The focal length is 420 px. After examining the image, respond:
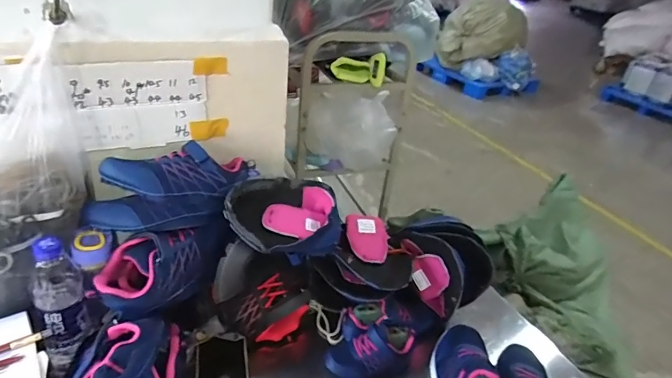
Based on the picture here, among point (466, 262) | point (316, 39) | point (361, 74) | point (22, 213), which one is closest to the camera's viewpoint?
point (22, 213)

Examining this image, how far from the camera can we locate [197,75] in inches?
25.79

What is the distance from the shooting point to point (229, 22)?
64.9cm

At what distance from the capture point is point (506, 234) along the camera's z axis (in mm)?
1462

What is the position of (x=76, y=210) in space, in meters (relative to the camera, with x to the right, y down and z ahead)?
(-0.373, 0.030, 0.604)

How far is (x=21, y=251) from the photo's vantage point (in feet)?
1.824

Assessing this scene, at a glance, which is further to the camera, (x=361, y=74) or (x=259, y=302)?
(x=361, y=74)

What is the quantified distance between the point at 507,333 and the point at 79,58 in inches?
33.11

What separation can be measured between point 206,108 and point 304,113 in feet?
1.192

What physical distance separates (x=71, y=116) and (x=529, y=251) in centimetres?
134.6

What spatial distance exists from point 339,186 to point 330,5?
0.752 metres

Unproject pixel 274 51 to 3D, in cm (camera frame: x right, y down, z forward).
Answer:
(-10.1, -22.6, 68.9)

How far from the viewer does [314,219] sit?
0.737 metres

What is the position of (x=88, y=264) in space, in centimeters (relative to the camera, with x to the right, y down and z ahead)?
(-37.1, 11.4, 63.0)

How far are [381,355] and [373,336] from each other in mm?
31

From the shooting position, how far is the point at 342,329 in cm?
73.7

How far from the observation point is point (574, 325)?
120.0 cm

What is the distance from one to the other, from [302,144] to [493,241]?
80.8 centimetres

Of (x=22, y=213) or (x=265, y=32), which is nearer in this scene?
(x=22, y=213)

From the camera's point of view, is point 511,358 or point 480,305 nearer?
point 511,358

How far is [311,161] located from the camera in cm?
113.6

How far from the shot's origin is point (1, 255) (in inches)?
20.88

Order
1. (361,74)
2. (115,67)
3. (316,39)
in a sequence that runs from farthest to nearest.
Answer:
(361,74) > (316,39) > (115,67)
